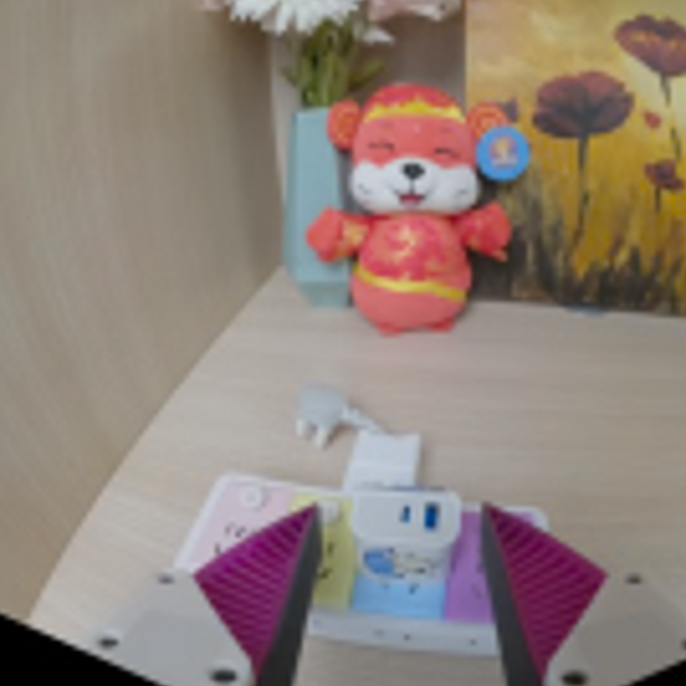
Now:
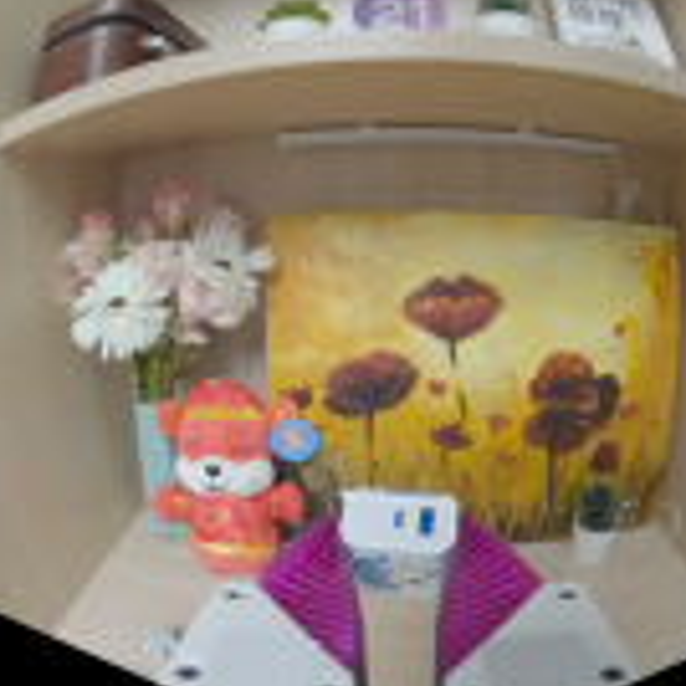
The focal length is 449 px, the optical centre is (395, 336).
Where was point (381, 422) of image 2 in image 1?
[595, 147]
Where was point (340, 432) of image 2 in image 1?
[548, 155]
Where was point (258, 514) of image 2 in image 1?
[454, 242]
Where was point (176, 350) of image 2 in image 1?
[354, 51]
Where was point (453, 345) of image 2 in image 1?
[664, 81]
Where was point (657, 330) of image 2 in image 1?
out of view
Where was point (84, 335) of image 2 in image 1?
[254, 5]
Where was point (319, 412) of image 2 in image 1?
[527, 129]
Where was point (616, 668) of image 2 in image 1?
on the gripper
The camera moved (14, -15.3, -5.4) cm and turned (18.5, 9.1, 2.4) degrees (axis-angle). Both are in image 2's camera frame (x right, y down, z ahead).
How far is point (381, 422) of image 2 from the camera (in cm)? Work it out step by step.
Match in image 1: (595, 147)
Lens distortion: too large to triangulate
Depth by eye ≈ 49.8 cm
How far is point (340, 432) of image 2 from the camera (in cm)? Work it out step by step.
Match in image 1: (548, 155)
Lens distortion: too large to triangulate
Depth by eye ≈ 49.9 cm
